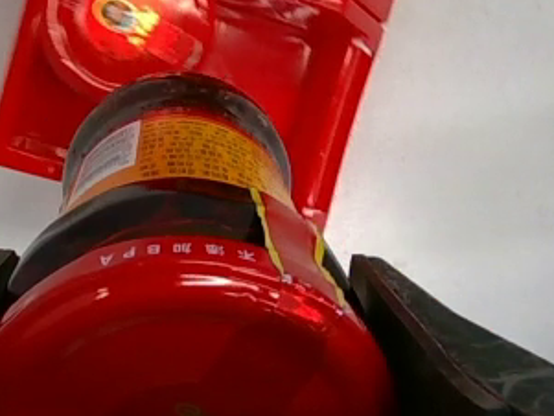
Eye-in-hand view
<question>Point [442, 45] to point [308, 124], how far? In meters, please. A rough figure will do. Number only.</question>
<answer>0.10</answer>
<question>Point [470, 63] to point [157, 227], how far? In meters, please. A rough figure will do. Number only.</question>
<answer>0.37</answer>
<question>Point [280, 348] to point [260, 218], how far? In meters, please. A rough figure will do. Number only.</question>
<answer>0.03</answer>
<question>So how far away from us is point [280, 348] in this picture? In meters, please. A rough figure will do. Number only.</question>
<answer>0.10</answer>
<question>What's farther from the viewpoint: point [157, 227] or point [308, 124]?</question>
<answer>point [308, 124]</answer>
